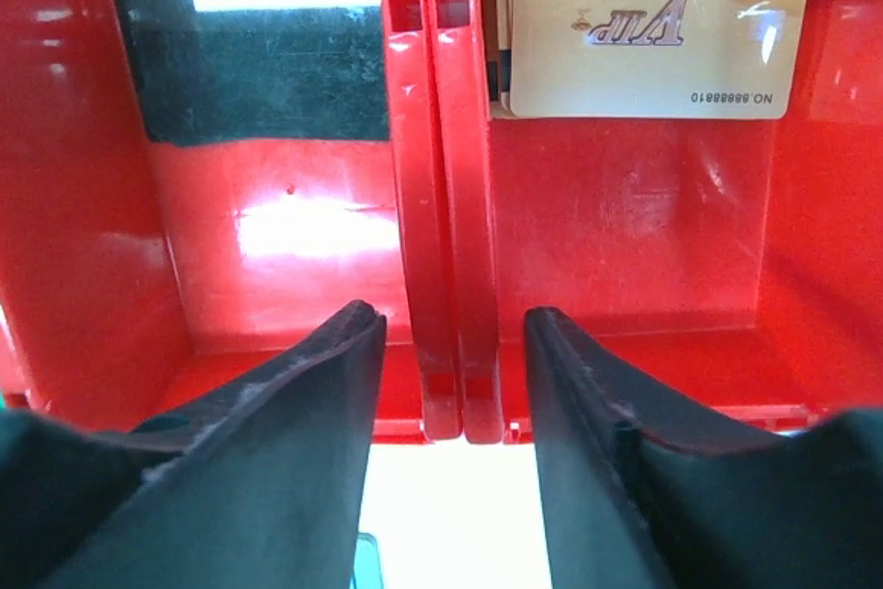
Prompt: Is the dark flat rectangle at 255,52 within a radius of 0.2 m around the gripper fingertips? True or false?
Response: true

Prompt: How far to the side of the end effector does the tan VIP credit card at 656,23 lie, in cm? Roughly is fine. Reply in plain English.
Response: Relative to the jaws, the side-to-side position of the tan VIP credit card at 656,23 is 6 cm to the right.

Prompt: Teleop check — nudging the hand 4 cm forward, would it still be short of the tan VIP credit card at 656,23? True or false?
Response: true

